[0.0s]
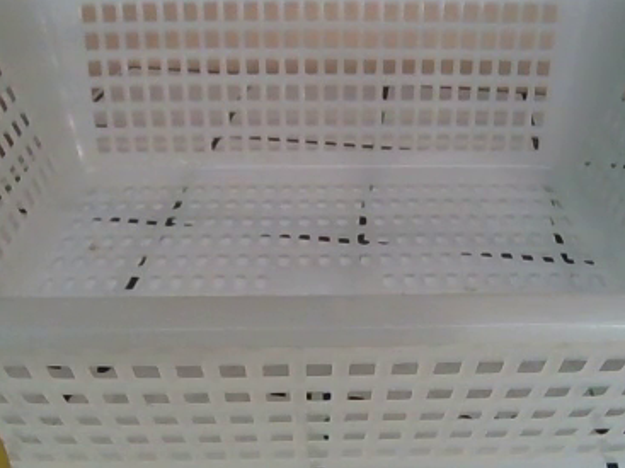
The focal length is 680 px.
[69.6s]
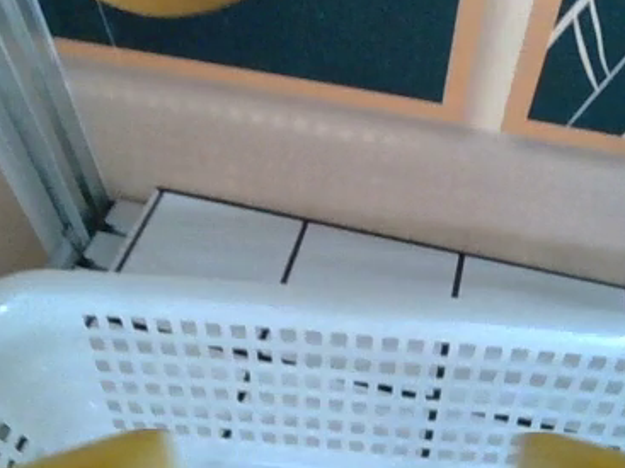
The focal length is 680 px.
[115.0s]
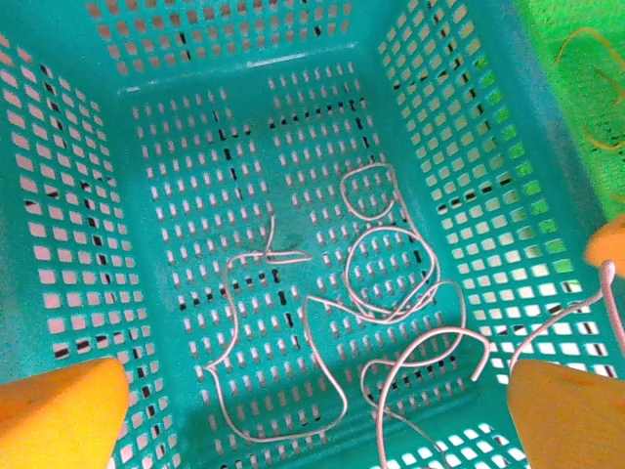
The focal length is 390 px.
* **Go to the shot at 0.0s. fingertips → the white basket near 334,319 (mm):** 46
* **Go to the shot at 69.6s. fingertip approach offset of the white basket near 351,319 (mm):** 155
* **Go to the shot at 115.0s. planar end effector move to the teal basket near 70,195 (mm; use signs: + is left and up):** +122, +5
